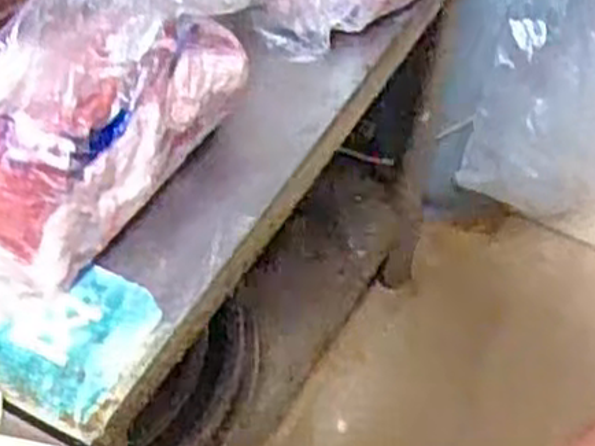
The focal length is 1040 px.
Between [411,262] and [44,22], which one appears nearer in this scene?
[44,22]

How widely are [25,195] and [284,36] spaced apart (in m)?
0.267

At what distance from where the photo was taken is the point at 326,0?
70.6cm

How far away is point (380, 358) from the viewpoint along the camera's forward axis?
155.7cm

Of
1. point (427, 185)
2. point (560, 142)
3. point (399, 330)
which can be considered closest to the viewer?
point (560, 142)

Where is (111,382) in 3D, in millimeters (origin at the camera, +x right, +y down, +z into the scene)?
(-100, 85, 564)

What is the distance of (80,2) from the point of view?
0.560 meters

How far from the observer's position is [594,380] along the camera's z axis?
1.625 m

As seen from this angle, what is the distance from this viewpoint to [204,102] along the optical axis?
619mm

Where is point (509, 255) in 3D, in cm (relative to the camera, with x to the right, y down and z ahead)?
(30.9, 4.8, 152.3)

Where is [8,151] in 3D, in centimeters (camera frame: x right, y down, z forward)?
(-14.3, -3.5, 51.7)

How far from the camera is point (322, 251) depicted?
143.2cm

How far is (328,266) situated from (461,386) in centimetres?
32.7

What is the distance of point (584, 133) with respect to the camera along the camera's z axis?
1.243 meters

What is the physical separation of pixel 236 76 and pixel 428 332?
999 millimetres

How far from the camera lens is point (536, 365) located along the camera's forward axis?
1607 mm

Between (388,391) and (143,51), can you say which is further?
(388,391)

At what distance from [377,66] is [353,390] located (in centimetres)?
87.1

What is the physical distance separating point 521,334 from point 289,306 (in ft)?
1.247

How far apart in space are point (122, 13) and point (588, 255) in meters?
1.141

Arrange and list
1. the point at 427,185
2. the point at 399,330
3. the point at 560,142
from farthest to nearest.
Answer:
the point at 399,330 → the point at 427,185 → the point at 560,142

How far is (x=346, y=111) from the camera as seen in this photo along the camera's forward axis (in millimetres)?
727

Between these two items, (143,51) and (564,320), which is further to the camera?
(564,320)
